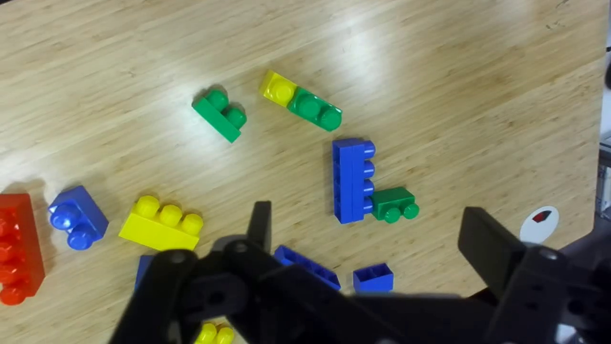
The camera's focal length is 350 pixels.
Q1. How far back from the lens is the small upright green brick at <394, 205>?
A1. 52.9 cm

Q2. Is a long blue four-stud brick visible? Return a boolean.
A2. True

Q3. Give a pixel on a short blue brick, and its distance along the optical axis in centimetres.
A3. <373, 281>, 61.7 cm

